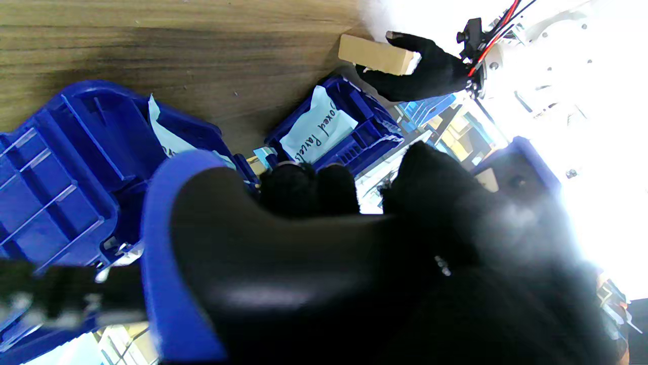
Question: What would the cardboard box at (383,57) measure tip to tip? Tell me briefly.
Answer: Probably 119 millimeters.

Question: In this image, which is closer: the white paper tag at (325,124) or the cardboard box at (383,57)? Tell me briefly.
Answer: The cardboard box is nearer.

